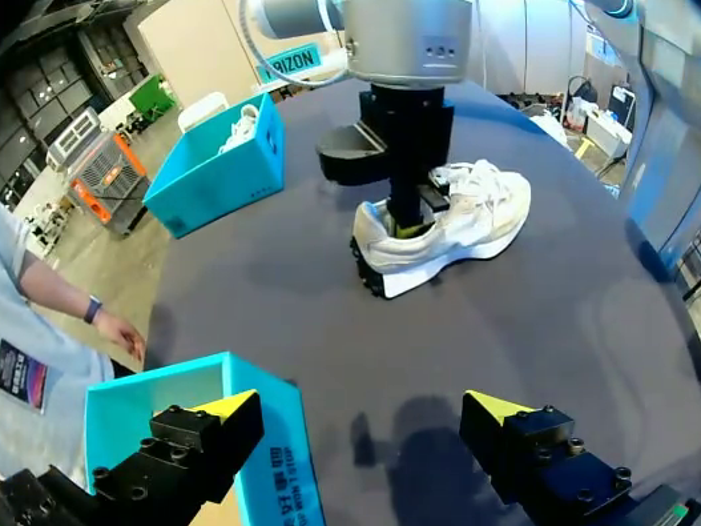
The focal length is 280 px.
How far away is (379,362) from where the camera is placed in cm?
31.8

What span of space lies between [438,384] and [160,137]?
629.7 cm

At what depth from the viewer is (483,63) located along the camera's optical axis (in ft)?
5.737

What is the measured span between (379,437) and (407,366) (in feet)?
0.292

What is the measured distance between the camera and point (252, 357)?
36.5cm

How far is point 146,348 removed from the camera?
1.416 feet

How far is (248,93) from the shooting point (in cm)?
213.3

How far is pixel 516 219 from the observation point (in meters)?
0.327

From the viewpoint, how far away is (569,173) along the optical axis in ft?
1.371

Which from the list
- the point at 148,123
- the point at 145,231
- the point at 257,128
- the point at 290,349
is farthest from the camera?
the point at 148,123

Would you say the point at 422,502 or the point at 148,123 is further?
the point at 148,123

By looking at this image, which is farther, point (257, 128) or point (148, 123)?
point (148, 123)

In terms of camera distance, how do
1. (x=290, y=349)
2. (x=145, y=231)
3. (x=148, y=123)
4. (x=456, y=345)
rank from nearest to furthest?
1. (x=456, y=345)
2. (x=290, y=349)
3. (x=145, y=231)
4. (x=148, y=123)

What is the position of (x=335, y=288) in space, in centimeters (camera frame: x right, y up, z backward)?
(-2.1, -3.6, -39.6)

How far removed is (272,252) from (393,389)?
30.5 cm

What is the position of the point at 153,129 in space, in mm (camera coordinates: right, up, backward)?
(-4792, 3362, -5050)

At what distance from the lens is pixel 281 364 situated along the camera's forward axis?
0.348 m

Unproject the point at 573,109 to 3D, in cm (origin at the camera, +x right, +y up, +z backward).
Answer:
(187.4, 139.1, -156.9)

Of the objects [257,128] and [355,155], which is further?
[257,128]

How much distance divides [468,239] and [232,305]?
0.369 meters

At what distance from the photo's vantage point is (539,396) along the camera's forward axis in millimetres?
240

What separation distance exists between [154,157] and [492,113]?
5047mm

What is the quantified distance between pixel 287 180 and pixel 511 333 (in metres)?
0.523
